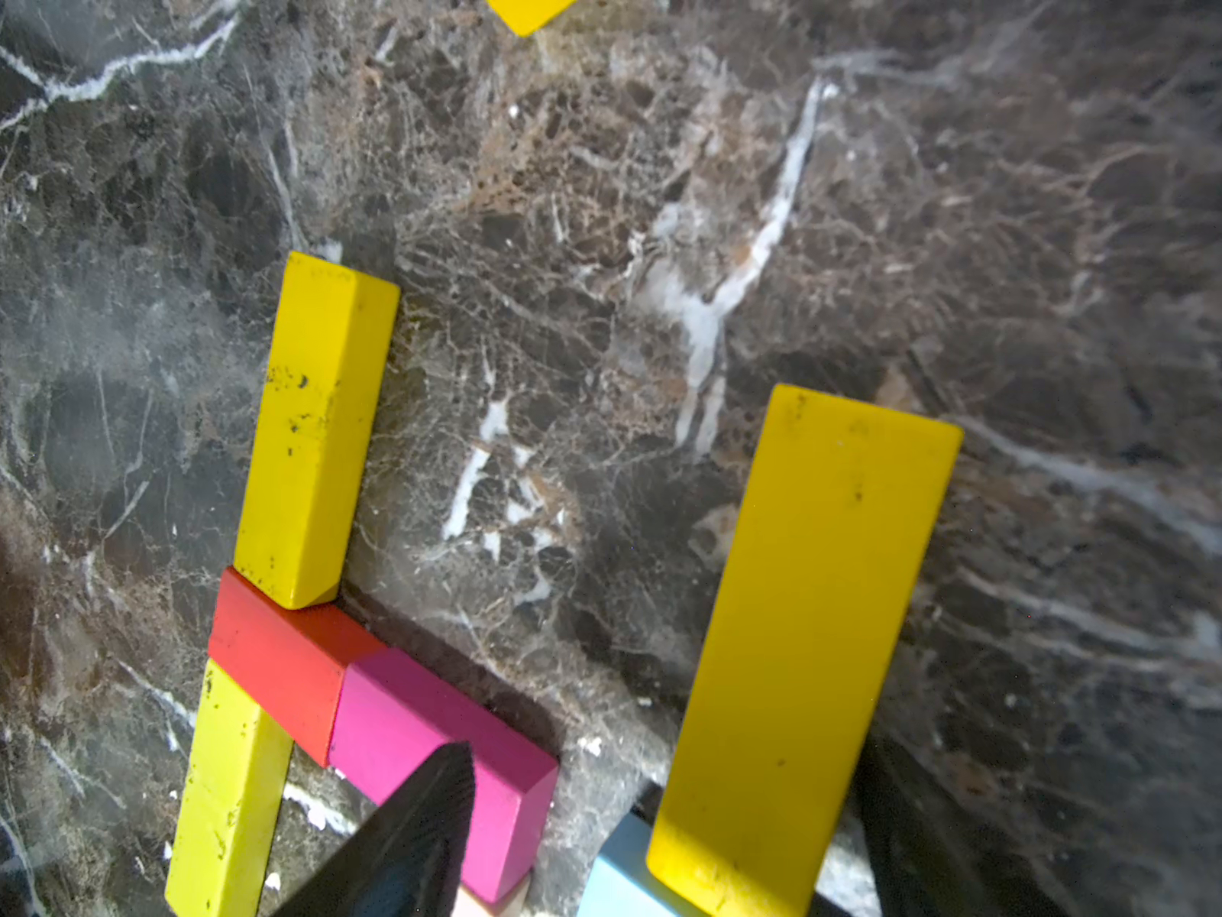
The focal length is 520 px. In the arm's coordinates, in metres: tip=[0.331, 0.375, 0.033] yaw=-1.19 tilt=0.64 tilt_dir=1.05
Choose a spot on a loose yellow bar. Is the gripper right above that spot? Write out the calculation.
Loose yellow bar: pixel (806, 652)
Where the gripper would land: (668, 757)
Gap right in the picture ≈ 0.025 m
Gap up in the picture ≈ 0.022 m
Picture right, in the arm's axes = (cos(yaw), sin(yaw)) = (cos(-1.19), sin(-1.19)) = (0.372, -0.928)
Picture up, in the arm's axes = (-sin(yaw), cos(yaw)) = (0.928, 0.372)
Move = gap right * picture right + gap up * picture up = 0.025 * (0.372, -0.928) + 0.022 * (0.928, 0.372) = (0.030, -0.015) m
Goal = tip + move = (0.331, 0.375) + (0.030, -0.015) = (0.361, 0.360) m
Length of the move = sqrt(0.030^2 + (-0.015)^2) = 0.034 m
Lined up (within 0.02 m)? 0.034 >= 0.02, so no
